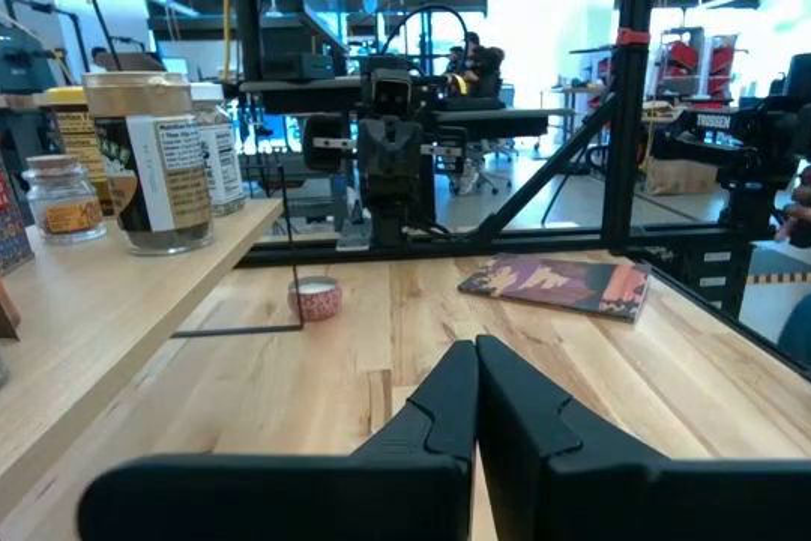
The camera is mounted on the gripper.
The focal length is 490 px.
Operator: If this photo were mirrored left to right, would the tan-lidded jar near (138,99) end up on the left half?
Robot: No
Operator: After mirroring the image top-to-bottom, on which side of the gripper, left or right, would the lid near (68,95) sit?
Robot: Left
